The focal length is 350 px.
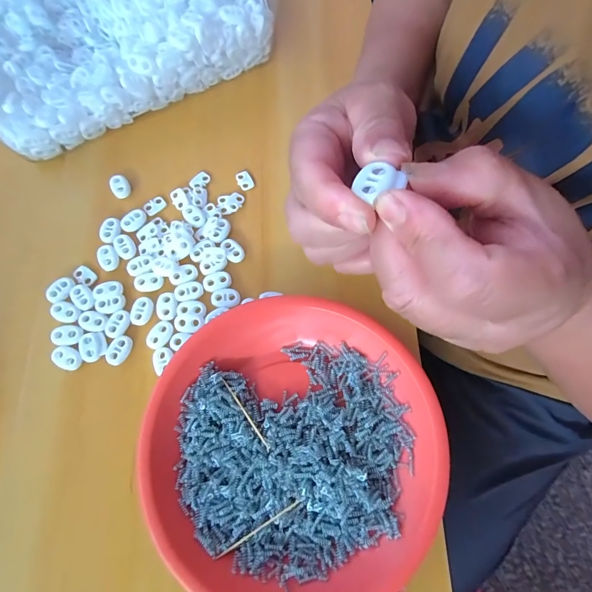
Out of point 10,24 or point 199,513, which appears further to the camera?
point 10,24

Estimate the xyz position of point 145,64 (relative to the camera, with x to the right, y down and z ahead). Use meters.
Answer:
(-0.123, -0.189, 0.287)

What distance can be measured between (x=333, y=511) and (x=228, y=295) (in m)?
0.167

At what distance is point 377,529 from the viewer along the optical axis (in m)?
0.221

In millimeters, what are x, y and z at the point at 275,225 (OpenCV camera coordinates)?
(-18, -61, 301)

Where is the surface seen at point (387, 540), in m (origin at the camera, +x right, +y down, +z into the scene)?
(0.057, 0.153, 0.218)

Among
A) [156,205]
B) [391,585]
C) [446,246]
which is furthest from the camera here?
[156,205]

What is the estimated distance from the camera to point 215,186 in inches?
12.39

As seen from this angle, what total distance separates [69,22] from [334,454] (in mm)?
466

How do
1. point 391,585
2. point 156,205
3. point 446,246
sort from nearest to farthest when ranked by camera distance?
point 446,246
point 391,585
point 156,205

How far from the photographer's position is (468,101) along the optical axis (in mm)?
217

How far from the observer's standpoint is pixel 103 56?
316 millimetres

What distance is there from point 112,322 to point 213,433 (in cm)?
11.5

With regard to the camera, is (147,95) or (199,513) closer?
(199,513)

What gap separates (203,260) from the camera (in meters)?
0.284

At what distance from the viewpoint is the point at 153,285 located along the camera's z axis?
10.95 inches

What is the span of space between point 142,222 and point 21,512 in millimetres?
222

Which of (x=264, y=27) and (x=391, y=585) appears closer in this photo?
(x=391, y=585)

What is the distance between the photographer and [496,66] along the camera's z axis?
19.6 cm

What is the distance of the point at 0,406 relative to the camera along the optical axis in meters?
0.258

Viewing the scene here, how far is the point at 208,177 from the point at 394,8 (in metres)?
0.195

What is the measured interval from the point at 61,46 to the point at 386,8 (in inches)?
11.95

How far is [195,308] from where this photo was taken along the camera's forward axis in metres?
0.274
